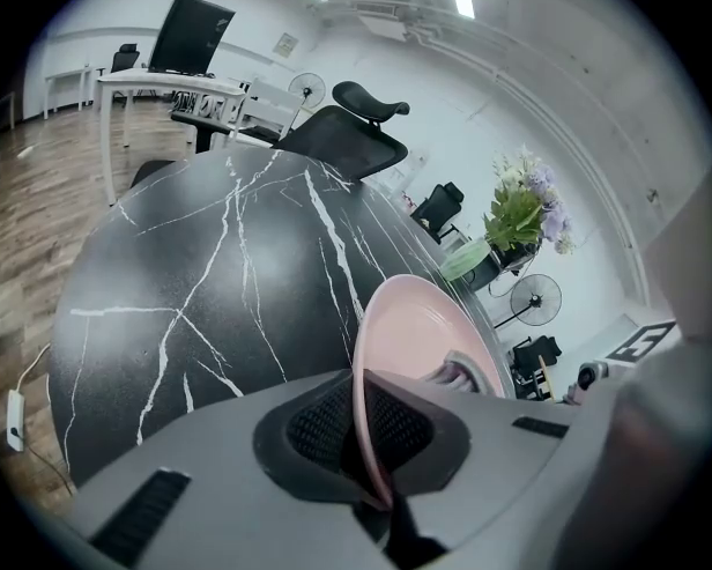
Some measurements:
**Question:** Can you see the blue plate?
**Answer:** nope

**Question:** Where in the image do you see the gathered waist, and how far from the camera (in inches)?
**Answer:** no gathered waist visible

